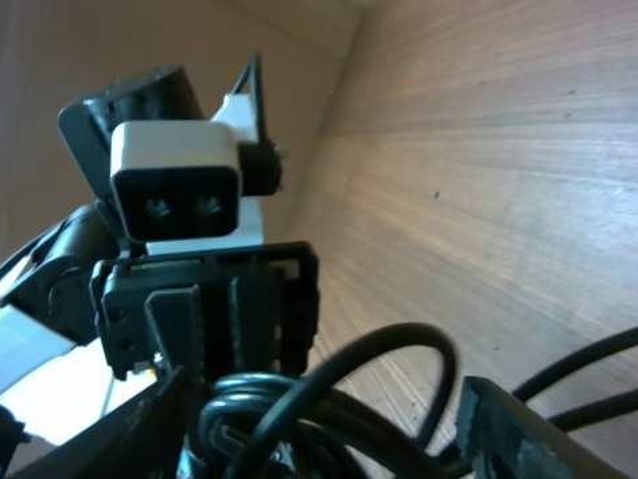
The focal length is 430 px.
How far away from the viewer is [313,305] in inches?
8.59

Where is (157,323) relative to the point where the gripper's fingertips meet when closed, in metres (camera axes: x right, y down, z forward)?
(-0.064, -0.002, 0.073)

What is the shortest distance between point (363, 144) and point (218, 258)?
22.24 inches

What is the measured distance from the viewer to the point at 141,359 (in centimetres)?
19.7

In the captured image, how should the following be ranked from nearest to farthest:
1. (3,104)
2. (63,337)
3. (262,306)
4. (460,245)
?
(262,306) < (63,337) < (460,245) < (3,104)

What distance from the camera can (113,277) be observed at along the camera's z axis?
0.181 meters

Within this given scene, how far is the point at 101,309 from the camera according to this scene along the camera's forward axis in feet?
0.604

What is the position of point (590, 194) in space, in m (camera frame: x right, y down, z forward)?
(0.205, -0.034, 0.318)

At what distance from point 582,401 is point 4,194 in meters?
0.993

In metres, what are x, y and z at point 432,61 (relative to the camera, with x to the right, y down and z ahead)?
(0.157, -0.244, 0.586)

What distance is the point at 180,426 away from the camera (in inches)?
3.58

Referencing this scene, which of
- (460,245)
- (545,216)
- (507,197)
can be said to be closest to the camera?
(545,216)

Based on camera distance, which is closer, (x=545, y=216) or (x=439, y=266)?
(x=545, y=216)

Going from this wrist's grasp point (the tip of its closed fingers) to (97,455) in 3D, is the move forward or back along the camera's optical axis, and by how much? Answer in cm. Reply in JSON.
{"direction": "back", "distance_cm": 3.5}

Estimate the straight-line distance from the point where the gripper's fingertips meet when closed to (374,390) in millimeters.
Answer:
441

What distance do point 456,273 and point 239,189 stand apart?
32.6cm

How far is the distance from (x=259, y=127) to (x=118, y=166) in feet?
0.181

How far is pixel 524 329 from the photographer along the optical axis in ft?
1.116

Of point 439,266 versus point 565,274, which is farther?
point 439,266

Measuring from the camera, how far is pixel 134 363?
0.655 feet

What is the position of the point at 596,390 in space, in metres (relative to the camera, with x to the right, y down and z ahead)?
(0.183, 0.100, 0.277)

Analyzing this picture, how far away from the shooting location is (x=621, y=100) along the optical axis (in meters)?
0.315

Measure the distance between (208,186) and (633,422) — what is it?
28.1 centimetres

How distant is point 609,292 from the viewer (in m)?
0.286

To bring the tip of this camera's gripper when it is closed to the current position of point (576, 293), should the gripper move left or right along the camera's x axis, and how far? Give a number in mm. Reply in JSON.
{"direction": "right", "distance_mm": 186}

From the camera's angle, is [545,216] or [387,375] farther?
[387,375]

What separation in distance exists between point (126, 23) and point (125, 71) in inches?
3.33
